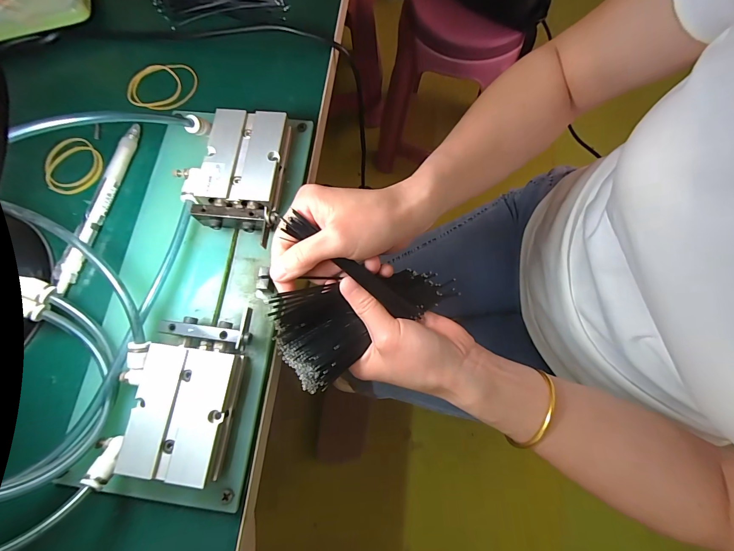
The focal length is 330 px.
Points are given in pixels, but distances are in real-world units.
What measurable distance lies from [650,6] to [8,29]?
497 millimetres

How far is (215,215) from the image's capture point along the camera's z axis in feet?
0.76

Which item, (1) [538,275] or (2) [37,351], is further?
(1) [538,275]

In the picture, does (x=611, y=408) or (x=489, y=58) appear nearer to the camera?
(x=611, y=408)

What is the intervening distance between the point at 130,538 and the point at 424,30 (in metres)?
0.84

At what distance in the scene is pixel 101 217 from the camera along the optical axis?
10.26 inches

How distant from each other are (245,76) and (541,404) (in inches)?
13.95

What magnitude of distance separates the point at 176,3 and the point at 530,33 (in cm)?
65.5

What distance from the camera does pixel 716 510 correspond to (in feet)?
0.68

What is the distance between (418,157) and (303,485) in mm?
920

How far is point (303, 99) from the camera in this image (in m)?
0.29

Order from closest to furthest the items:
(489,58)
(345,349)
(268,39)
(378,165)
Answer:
(345,349), (268,39), (489,58), (378,165)

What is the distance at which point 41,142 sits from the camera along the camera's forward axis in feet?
0.92

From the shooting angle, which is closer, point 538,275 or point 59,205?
point 59,205

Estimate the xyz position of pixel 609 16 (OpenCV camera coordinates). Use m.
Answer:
(0.166, -0.178, 0.230)

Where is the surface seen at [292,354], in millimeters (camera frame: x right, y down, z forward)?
(-50, 53, 225)

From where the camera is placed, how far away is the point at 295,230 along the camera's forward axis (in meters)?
0.22

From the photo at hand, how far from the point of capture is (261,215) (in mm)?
229

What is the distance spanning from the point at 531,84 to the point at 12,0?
461 mm

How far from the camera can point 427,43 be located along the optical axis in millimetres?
689

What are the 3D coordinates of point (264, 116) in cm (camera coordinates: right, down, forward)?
(-7.7, -11.9, 25.1)

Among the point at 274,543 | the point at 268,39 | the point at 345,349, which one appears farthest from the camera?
the point at 274,543

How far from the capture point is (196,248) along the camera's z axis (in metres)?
0.24
